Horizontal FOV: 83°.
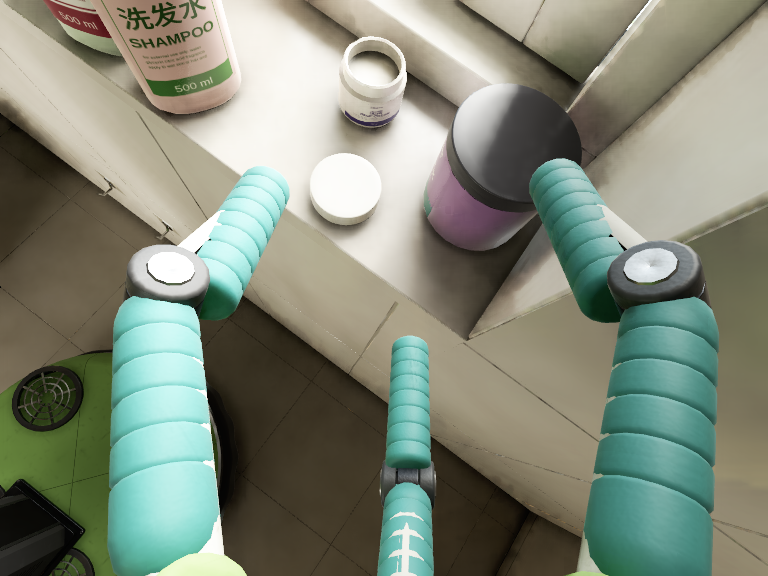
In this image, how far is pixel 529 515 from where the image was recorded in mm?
1203

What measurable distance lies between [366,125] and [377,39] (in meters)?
0.06

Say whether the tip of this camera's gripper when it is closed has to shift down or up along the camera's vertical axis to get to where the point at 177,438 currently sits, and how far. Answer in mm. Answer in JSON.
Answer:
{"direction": "down", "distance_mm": 29}

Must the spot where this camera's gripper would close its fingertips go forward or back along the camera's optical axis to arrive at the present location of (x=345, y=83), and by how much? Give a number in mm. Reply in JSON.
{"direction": "forward", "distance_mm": 205}

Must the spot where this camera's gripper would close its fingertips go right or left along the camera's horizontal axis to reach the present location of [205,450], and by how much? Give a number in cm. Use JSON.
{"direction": "left", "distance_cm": 3.4}

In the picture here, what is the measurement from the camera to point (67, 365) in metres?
0.95

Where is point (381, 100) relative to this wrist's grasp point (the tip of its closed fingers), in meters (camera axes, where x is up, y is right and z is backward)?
(0.138, -0.009, -0.205)

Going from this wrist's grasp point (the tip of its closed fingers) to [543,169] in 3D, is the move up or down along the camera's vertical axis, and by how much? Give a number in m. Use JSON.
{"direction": "up", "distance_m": 0.023}

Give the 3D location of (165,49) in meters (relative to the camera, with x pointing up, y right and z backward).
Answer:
(0.157, -0.144, -0.283)

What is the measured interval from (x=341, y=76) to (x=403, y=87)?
4.9 centimetres

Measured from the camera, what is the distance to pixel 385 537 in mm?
112

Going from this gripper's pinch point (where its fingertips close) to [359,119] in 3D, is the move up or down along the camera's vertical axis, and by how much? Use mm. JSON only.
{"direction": "up", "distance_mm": 132}

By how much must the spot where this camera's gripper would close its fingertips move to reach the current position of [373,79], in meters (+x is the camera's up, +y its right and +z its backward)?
(0.159, -0.016, -0.214)

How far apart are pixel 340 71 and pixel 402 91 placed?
51mm

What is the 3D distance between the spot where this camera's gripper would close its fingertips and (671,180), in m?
0.12

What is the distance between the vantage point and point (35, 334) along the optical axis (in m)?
1.18

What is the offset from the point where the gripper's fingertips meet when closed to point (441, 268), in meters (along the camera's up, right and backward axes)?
(0.008, 0.039, -0.213)

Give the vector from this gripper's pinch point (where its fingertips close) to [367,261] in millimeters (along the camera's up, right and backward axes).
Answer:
(13, -20, -207)

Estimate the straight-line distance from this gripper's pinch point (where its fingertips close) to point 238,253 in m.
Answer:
0.05

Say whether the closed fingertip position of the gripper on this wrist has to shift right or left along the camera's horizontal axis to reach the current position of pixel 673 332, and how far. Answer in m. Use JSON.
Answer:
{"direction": "right", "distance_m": 0.036}
